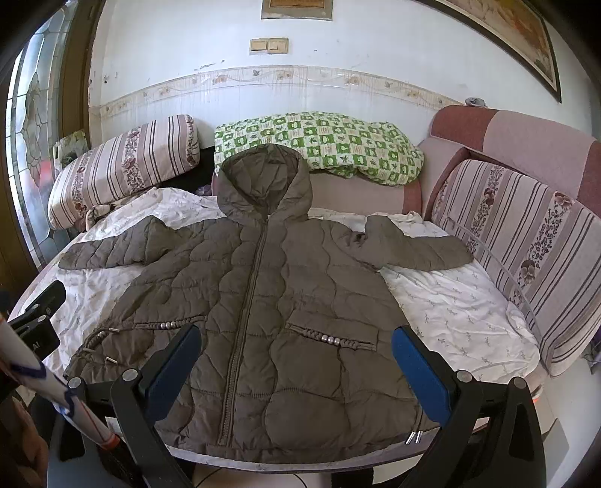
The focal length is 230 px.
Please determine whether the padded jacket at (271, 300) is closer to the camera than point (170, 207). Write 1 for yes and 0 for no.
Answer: 1
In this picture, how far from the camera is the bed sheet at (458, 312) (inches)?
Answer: About 15.6 inches
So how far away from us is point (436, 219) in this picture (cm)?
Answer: About 76.2 centimeters
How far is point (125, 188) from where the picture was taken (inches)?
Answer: About 26.8 inches
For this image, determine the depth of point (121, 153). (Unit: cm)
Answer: About 65.4 centimeters
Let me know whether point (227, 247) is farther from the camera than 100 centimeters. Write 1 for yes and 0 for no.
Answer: 0
